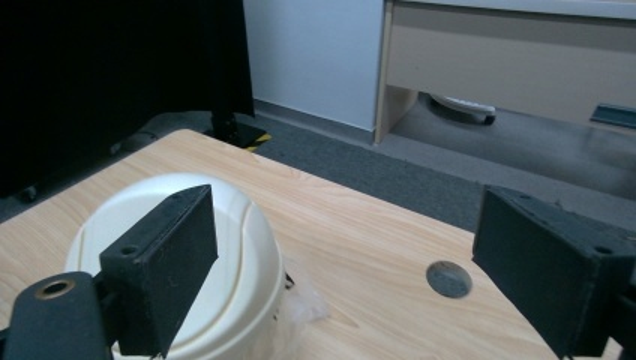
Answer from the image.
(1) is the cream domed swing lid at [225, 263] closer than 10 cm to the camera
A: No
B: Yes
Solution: A: No
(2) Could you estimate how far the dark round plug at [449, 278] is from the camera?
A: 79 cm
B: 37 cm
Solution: B: 37 cm
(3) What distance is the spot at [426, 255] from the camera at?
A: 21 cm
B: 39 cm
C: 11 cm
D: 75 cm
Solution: B: 39 cm
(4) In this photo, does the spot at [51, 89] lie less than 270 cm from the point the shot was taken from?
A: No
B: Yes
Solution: B: Yes
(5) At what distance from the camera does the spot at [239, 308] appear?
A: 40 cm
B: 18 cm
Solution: B: 18 cm
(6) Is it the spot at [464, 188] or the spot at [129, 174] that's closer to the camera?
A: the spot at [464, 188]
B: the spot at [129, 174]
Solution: B: the spot at [129, 174]
